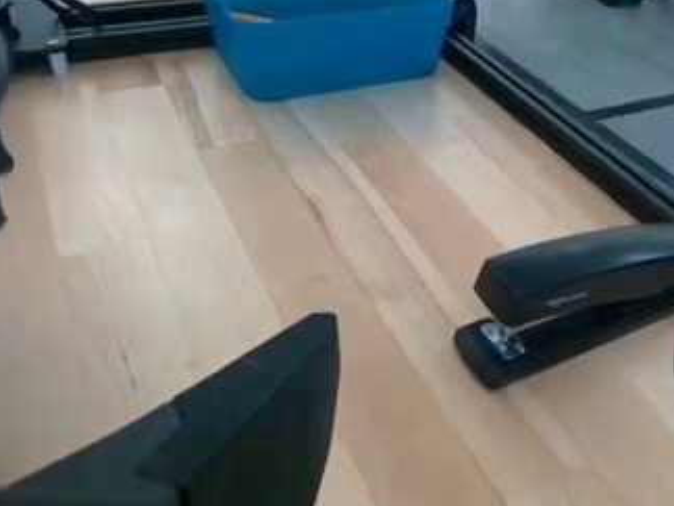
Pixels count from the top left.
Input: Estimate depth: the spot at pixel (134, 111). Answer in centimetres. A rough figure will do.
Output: Its depth is about 53 cm.
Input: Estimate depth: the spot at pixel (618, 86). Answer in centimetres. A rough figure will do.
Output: Its depth is about 244 cm.
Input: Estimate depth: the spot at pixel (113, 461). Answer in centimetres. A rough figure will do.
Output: Its depth is about 7 cm.
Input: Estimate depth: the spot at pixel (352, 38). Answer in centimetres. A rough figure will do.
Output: Its depth is about 52 cm.
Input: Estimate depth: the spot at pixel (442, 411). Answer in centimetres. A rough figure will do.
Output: Its depth is about 31 cm.
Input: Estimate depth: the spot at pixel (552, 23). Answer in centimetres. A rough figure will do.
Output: Its depth is about 291 cm.
